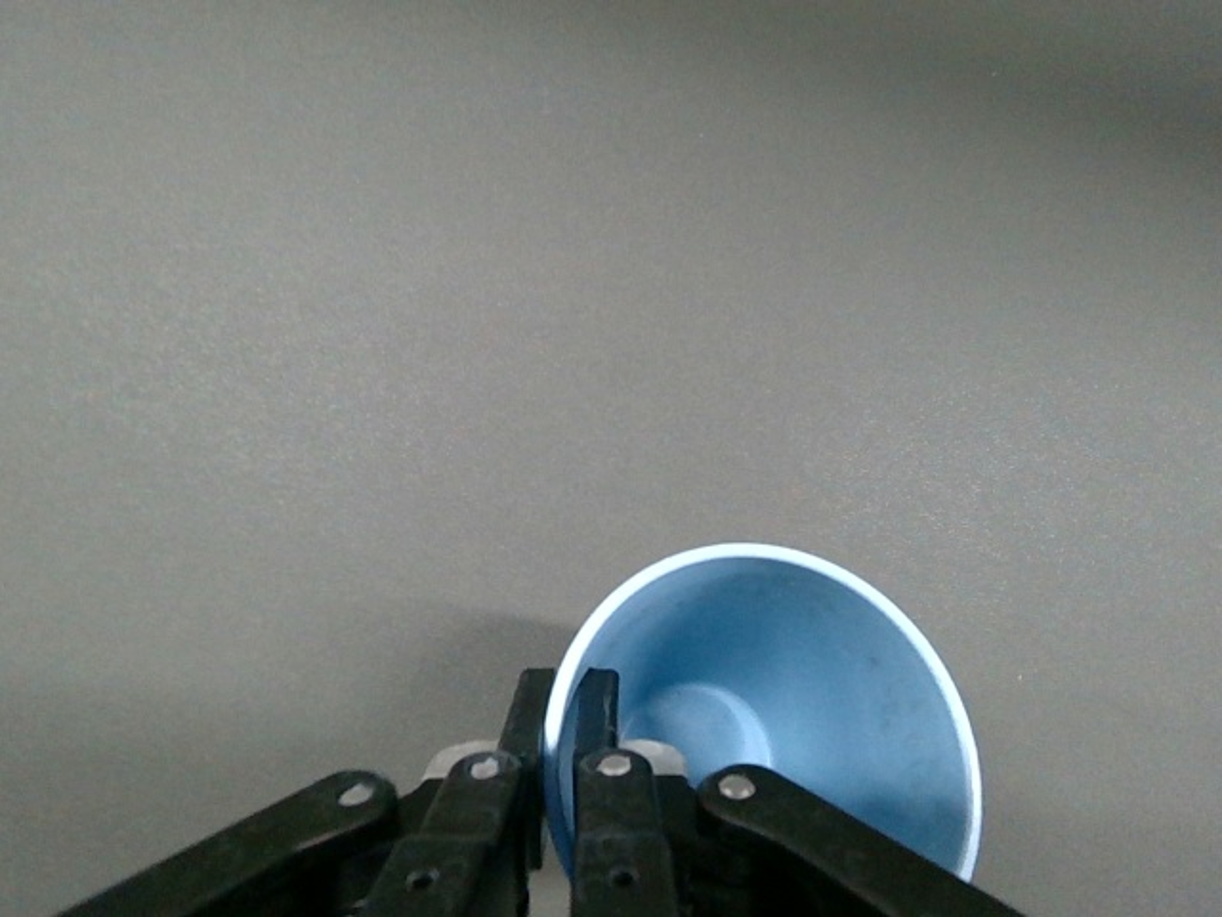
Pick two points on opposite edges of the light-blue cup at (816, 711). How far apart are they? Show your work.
Real size ≈ 8.2 cm
Opposite edges: (549, 706), (967, 714)
Apparent size = sqrt((967 - 549)^2 + (714 - 706)^2) = 418 px
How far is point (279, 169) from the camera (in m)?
0.258
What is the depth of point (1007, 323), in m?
0.266
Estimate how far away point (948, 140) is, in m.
0.278
